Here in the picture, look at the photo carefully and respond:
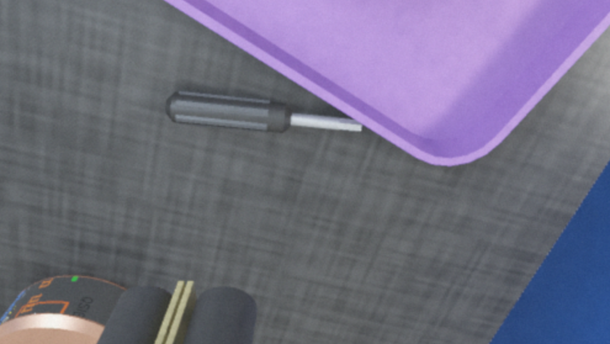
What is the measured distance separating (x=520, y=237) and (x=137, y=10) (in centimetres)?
21.4

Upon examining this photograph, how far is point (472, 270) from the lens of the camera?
25.2 centimetres

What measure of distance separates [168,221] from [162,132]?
0.163 feet

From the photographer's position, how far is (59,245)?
0.804 feet

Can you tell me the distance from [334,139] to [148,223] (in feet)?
0.34

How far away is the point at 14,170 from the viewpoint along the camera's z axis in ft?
0.73

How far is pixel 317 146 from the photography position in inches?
8.49

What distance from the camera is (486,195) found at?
228 millimetres

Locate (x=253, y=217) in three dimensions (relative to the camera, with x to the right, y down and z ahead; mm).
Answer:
(-26, 23, 236)

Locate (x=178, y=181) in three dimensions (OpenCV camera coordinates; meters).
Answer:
(-0.061, 0.005, 0.226)

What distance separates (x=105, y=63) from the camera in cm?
19.7

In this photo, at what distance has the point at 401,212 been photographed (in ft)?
0.77

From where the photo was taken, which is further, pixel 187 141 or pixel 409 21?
pixel 187 141

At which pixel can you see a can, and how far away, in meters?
[51,328], 0.225 meters

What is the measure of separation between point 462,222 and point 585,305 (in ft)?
1.80

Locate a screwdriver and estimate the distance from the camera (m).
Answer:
(244, 114), 0.194 m

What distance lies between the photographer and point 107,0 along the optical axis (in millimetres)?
184
